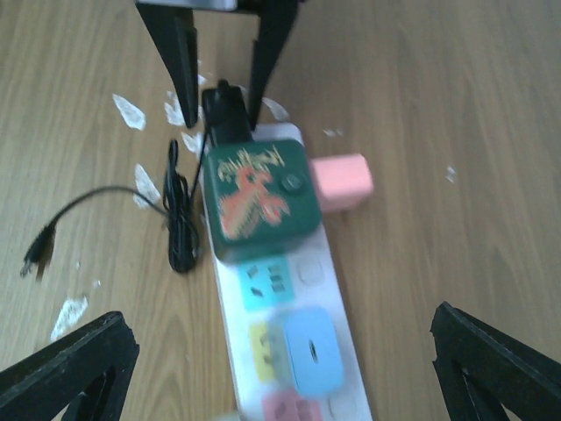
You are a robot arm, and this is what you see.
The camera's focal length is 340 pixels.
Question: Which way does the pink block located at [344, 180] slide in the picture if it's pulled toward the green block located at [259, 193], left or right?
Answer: left

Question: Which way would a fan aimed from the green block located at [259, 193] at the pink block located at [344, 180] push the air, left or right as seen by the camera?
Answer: right

